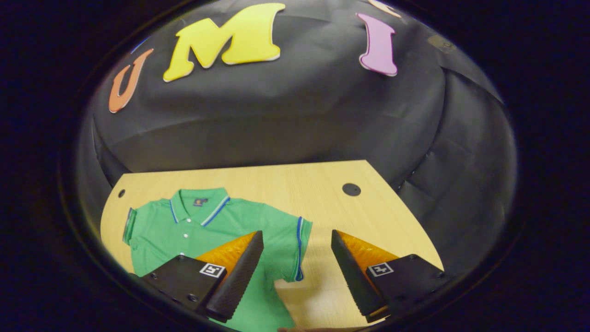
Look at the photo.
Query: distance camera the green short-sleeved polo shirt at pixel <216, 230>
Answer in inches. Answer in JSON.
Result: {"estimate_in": 10.1}
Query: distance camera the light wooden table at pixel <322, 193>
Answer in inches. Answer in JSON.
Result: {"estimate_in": 15.2}
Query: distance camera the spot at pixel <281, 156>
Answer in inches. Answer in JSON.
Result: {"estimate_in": 19.4}
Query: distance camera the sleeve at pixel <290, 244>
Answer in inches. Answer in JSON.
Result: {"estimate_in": 10.0}
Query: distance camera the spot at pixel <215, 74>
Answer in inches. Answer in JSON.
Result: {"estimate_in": 11.0}
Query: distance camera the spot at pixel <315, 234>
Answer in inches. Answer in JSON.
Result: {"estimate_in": 11.0}
